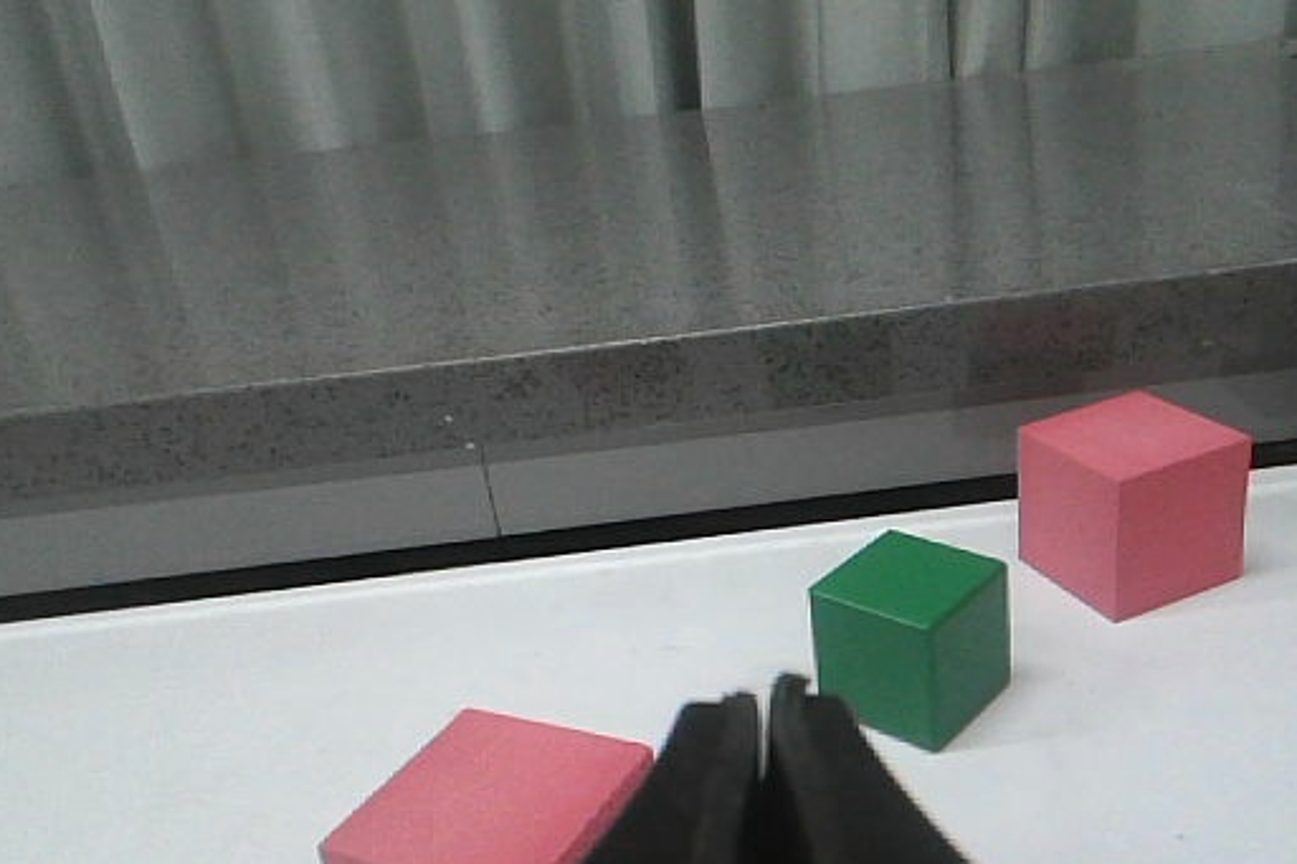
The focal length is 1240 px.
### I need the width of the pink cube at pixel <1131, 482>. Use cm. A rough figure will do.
8

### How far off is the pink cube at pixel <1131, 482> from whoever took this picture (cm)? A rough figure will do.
44

